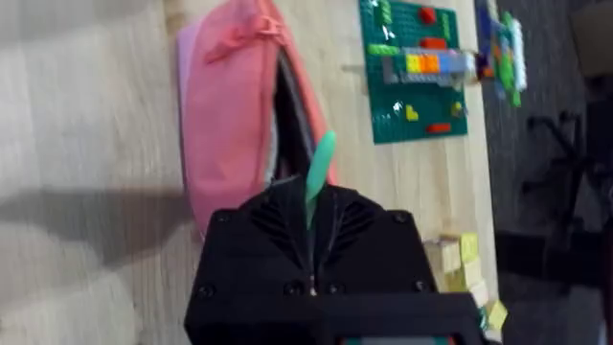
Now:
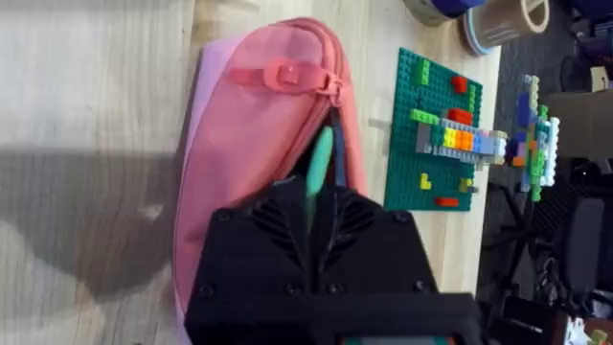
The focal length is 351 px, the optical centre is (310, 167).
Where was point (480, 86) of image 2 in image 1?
[451, 12]
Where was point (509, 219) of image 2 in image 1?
[557, 152]
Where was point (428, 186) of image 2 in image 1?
[415, 116]
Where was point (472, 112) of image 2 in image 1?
[447, 39]
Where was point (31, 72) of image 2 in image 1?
[55, 81]
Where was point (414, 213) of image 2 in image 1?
[407, 143]
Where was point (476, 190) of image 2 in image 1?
[466, 111]
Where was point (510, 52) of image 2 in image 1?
out of view
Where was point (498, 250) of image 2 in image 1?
[552, 186]
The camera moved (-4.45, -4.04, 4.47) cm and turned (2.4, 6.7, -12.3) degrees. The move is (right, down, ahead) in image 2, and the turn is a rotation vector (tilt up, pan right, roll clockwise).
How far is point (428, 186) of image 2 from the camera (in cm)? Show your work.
Same point in image 1: (415, 116)
Lens distortion: small
With the camera's turn undone = (415, 116) rotated by (-2.4, -6.7, 12.3) degrees = (378, 151)
Parallax in x = 378 − 428 = -50 px
Pixels from centre = 378 − 310 = 68 px
Depth = (focal length × move right − pixels from centre × move ahead) ÷ parallax = (351 × (-4.45) − 68 × 4.47) ÷ (-50) = (-1561.95 − 303.96) ÷ (-50) = -1865.91 ÷ (-50) = 37.3 cm
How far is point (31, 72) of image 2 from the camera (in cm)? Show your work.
Same point in image 1: (55, 81)
Lens distortion: small
With the camera's turn undone = (55, 81) rotated by (-2.4, -6.7, 12.3) degrees = (16, 28)
Parallax in y = 28 − 72 = -44 px
Pixels from centre = 28 − 167 = -139 px
Depth = (focal length × move down − pixels from centre × move ahead) ÷ parallax = (351 × (-4.04) − (-139) × 4.47) ÷ (-44) = (-1418.04 − (-621.33)) ÷ (-44) = -796.71 ÷ (-44) = 18.1 cm
